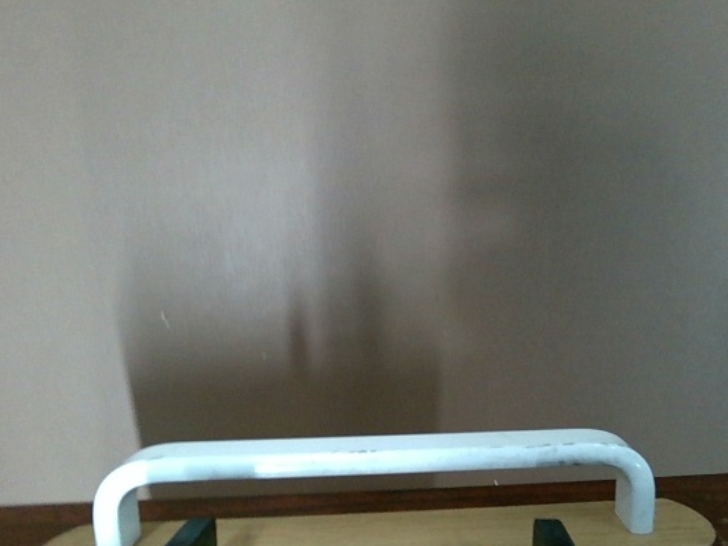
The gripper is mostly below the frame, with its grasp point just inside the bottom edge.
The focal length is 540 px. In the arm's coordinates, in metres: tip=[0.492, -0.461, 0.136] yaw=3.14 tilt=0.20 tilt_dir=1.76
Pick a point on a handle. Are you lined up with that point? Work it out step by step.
Handle: pixel (378, 455)
Spot straight below the gripper: (374, 533)
Gap right in the image ≈ 0.003 m
Gap up in the image ≈ 0.028 m
Image right, in the arm's axes = (cos(yaw), sin(yaw)) = (cos(3.14), sin(3.14)) = (-1.000, 0.002)
Image up, in the arm's axes = (-sin(yaw), cos(yaw)) = (-0.002, -1.000)
Move = gap right · image right + gap up · image up = 0.003 · (-1.000, 0.002) + 0.028 · (-0.002, -1.000) = (-0.003, -0.028) m
Target = tip + move = (0.492, -0.461) + (-0.003, -0.028) = (0.489, -0.489) m
Length of the move = √((-0.003)² + (-0.028)²) = 0.028 m
Lined up (within 0.02 m)? 0.028 ≥ 0.02, so no
